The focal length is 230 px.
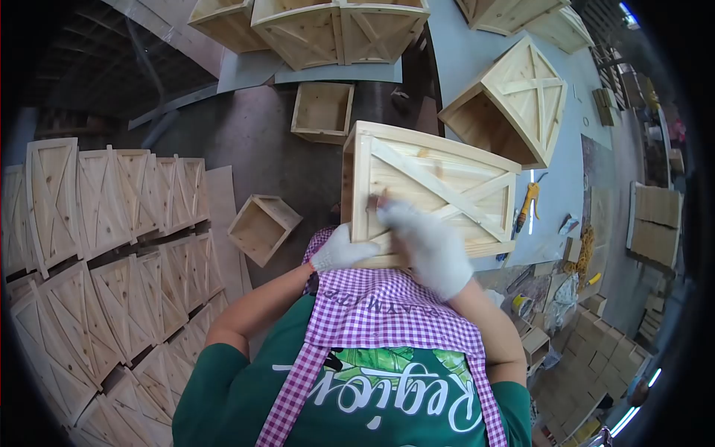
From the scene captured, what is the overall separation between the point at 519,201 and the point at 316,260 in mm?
670

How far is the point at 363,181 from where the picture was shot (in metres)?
0.343

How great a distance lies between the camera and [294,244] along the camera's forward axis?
1.402 metres

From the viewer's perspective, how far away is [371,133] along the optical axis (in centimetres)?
33.2

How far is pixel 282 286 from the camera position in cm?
35.6

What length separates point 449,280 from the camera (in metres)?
0.281

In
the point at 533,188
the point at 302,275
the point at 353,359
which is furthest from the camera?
the point at 533,188

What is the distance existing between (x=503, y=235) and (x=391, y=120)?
1031mm

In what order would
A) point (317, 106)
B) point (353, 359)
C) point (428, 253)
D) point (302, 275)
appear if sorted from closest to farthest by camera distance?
point (353, 359) < point (428, 253) < point (302, 275) < point (317, 106)

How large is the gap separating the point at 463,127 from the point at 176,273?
4.187 ft

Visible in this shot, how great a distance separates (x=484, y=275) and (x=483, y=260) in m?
0.063

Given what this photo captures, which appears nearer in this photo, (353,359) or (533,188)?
(353,359)

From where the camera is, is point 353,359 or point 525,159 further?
point 525,159

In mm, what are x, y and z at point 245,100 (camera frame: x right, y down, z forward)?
(-674, -813, 1173)

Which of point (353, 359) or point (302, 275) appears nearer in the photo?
point (353, 359)

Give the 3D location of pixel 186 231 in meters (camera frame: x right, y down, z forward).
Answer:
(-0.863, 0.015, 0.970)

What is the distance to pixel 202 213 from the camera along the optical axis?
3.656ft

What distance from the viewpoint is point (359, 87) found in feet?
3.843

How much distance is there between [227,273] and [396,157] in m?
1.258

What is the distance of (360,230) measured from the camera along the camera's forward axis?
357 millimetres

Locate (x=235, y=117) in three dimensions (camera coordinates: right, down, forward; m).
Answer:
(-0.724, -0.695, 1.176)

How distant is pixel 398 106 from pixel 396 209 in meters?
1.079

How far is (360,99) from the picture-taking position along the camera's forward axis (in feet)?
3.901
